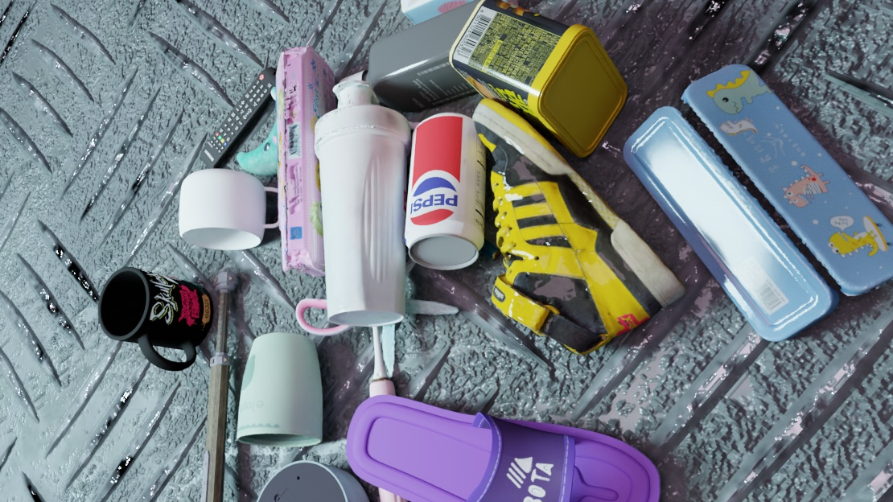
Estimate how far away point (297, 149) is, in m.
0.731
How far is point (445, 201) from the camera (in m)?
0.639
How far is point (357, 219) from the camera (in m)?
0.653
